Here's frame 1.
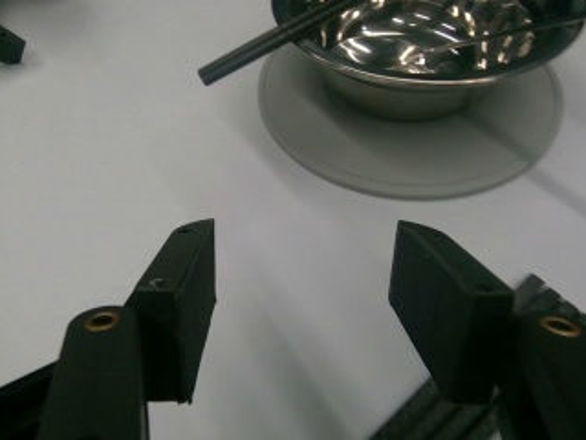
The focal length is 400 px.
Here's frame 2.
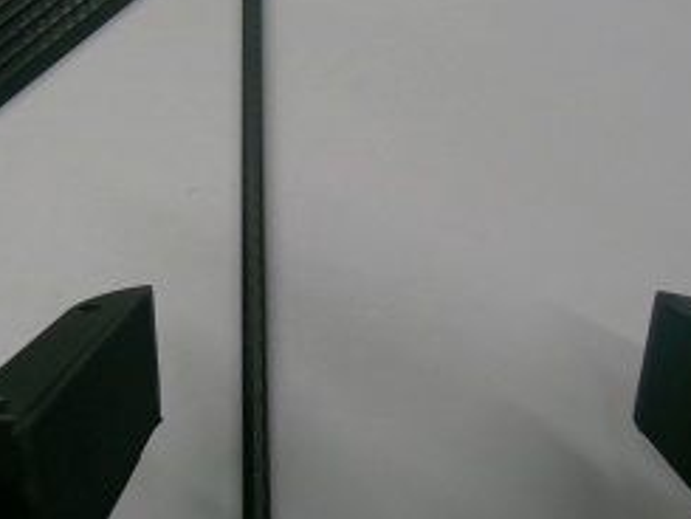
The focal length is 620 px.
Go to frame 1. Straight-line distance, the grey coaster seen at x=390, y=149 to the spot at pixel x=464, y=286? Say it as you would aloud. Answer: thirteen centimetres
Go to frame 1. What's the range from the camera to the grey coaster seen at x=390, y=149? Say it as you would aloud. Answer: twenty centimetres
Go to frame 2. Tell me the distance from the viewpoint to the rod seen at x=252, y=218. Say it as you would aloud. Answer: fourteen centimetres
